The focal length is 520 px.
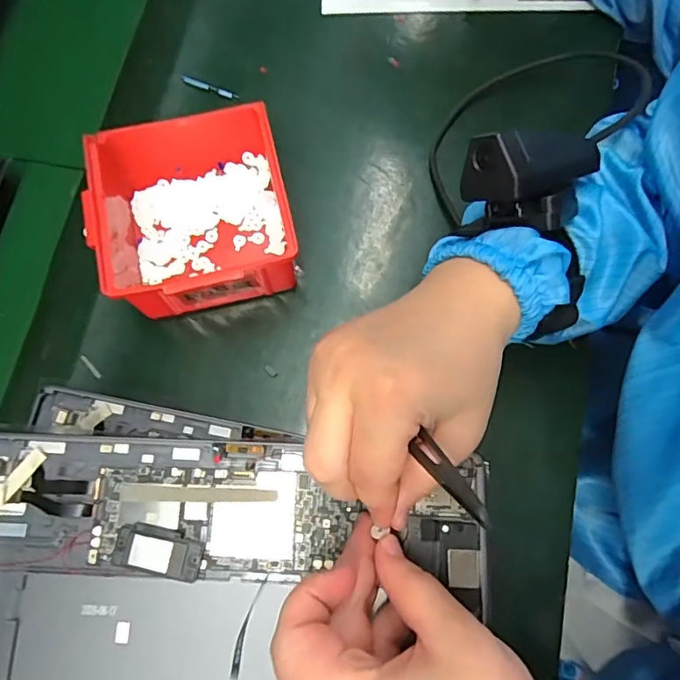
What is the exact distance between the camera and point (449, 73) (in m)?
0.42

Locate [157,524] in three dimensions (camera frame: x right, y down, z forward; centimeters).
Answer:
(-8.6, 8.7, 24.5)

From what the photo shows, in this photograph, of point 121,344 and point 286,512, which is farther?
point 121,344

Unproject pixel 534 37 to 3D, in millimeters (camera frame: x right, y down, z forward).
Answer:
(162, -251, 430)

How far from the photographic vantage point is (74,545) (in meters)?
0.24

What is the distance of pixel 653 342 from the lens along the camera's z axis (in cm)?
27.2

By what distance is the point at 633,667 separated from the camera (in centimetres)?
34.7

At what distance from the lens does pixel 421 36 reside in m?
0.43

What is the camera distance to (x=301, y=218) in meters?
0.39

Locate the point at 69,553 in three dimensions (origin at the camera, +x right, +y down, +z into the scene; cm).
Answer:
(-12.7, 10.0, 24.4)

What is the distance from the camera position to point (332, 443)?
20.2 centimetres

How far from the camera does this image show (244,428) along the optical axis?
0.981 feet

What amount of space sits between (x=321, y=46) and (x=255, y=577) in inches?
15.62

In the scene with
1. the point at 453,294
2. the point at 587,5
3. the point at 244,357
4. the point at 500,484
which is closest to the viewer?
the point at 453,294

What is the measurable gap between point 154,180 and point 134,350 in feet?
0.42

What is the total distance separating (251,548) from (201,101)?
0.34 meters

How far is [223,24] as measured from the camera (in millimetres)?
432

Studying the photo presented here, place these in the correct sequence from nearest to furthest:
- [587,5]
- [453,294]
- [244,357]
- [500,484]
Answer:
[453,294] < [500,484] < [244,357] < [587,5]

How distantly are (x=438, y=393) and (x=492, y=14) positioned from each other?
37.8cm

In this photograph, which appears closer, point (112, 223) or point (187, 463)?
point (187, 463)

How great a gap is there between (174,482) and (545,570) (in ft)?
0.76

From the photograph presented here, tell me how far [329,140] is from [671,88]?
23.6cm

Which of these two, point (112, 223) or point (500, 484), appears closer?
point (500, 484)
